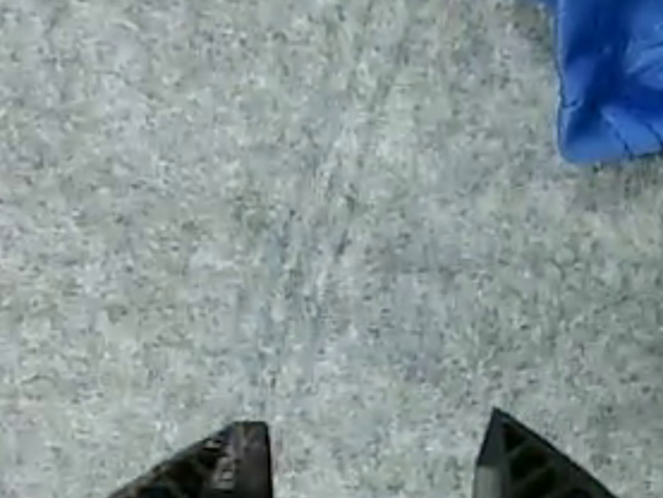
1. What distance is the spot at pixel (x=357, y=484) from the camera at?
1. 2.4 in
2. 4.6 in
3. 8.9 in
3
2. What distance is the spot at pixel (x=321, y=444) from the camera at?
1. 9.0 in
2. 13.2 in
1
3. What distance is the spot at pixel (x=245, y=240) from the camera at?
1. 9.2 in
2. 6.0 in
1
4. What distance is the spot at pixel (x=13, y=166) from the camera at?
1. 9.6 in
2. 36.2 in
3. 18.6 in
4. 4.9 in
1
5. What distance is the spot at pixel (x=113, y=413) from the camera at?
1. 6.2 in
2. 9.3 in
2
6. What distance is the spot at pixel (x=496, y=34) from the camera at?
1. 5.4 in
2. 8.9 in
2
